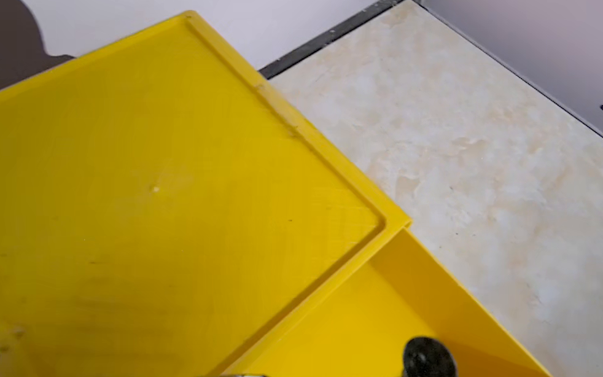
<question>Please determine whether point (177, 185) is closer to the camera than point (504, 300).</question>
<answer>Yes.</answer>
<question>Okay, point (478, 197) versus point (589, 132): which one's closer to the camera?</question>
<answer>point (478, 197)</answer>
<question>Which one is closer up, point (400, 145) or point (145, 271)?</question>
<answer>point (145, 271)</answer>
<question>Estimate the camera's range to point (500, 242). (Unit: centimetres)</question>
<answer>47.4</answer>
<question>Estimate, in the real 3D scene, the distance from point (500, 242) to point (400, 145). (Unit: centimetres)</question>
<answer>17.2</answer>
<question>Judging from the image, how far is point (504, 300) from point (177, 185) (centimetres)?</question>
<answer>37.7</answer>
